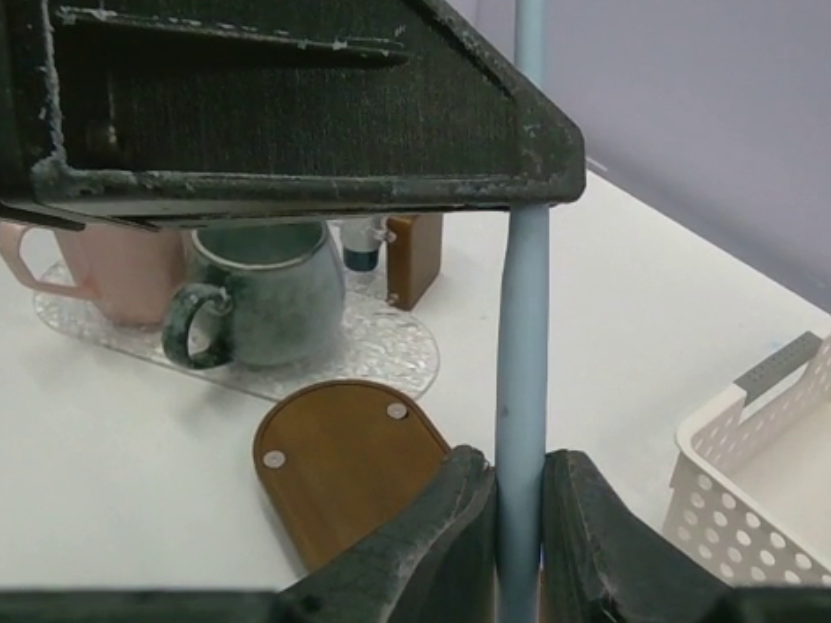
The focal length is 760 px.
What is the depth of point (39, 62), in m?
0.097
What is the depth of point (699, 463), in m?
0.377
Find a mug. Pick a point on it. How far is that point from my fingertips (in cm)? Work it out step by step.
Where the fingertips would meet: at (518, 471), depth ≈ 14.9 cm
Mug: at (264, 293), depth ≈ 44.2 cm
Ahead = object depth − fingertip depth = 44.2 − 14.9 = 29.3 cm
Right of the fingertips ≈ -15.3 cm
Down from the fingertips ≈ -6.8 cm
Straight-line distance = √(ahead² + right² + down²) = √(29.3² + (-15.3)² + (-6.8)²) = 33.7 cm
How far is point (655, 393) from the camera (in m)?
0.532
